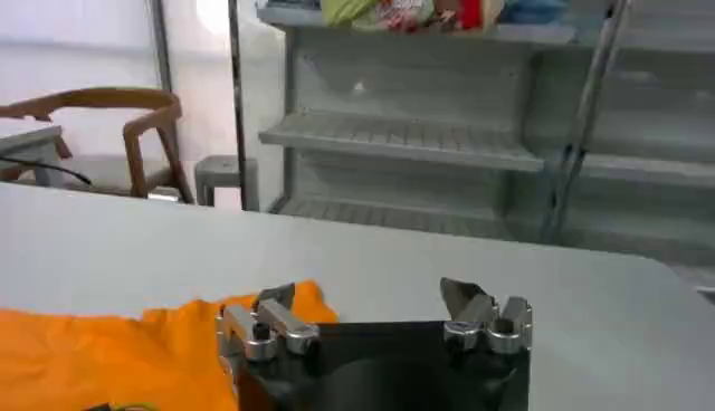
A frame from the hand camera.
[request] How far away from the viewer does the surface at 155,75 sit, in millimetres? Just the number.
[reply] 1804
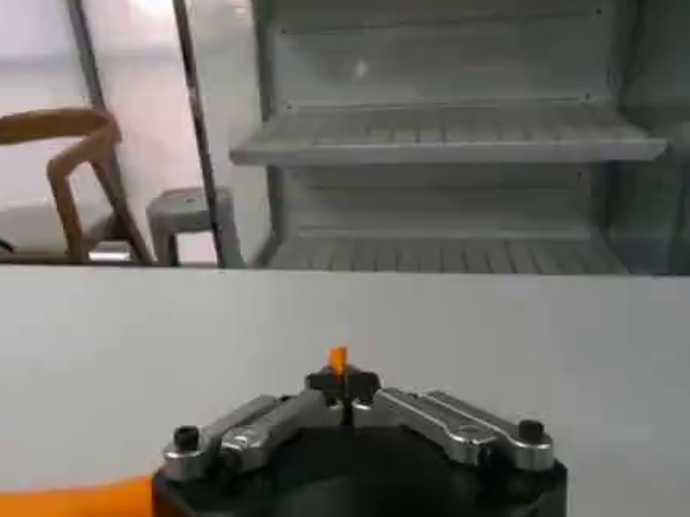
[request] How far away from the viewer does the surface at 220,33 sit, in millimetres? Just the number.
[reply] 1141
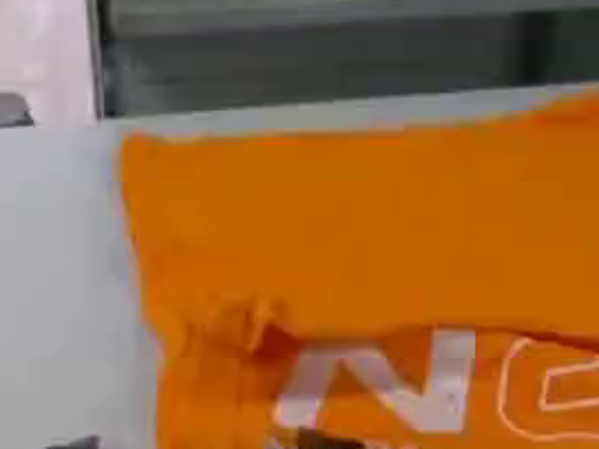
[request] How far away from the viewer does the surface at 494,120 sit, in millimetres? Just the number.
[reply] 520
